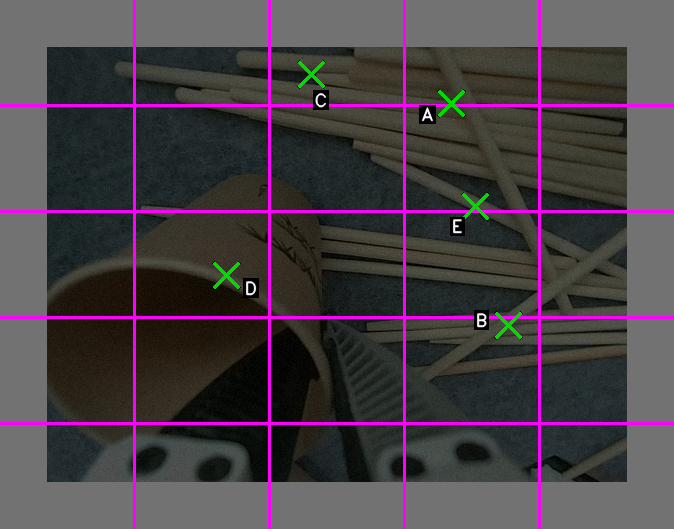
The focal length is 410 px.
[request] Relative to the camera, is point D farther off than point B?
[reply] Nope.
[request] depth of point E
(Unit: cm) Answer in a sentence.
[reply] From where the picture was taken, point E is about 17.3 cm away.
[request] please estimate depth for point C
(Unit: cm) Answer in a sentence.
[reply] Relative to the camera, point C sits at a depth of 15.7 cm.
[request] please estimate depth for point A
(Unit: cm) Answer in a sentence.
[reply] The camera sees point A at a depth of 15.2 cm.
